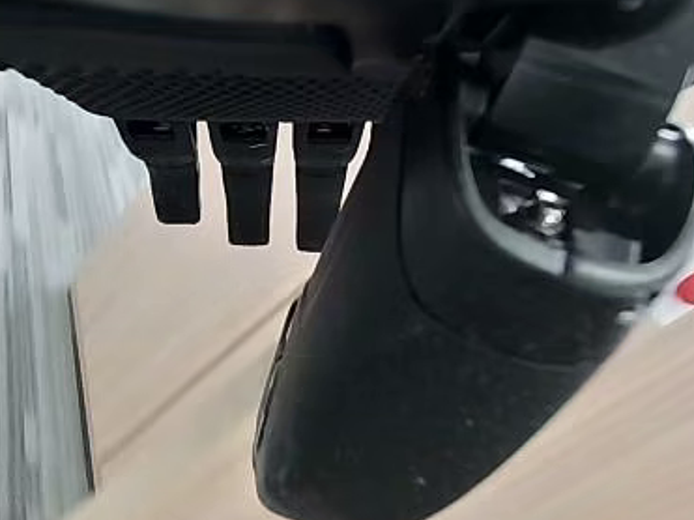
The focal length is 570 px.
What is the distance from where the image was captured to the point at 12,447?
0.78 metres

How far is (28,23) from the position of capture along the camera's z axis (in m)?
0.06

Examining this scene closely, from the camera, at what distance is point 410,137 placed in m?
0.06

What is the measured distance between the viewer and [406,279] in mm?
65

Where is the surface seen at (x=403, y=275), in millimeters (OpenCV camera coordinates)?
(6, 2, 65)

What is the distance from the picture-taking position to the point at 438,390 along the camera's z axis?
7.1cm

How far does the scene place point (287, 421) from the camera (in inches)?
3.43

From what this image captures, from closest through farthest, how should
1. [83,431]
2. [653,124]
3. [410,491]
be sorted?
[653,124] < [410,491] < [83,431]

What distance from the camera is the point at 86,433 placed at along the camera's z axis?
87.7cm

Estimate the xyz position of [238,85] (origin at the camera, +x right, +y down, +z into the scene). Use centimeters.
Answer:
(-1.6, -2.6, 8.0)

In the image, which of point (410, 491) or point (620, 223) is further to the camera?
point (410, 491)

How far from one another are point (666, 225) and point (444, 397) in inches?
1.22

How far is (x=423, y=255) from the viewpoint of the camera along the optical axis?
6.3 cm

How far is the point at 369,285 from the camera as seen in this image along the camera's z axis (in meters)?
0.07

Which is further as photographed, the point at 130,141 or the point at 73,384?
the point at 73,384

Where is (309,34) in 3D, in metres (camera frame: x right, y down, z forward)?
(-0.004, -0.024, 0.059)

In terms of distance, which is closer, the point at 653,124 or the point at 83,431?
the point at 653,124

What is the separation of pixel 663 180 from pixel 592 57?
0.01 m

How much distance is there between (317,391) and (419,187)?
3.4cm

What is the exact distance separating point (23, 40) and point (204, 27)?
0.068 feet

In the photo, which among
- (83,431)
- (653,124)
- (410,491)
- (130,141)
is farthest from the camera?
(83,431)

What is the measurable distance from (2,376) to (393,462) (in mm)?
922
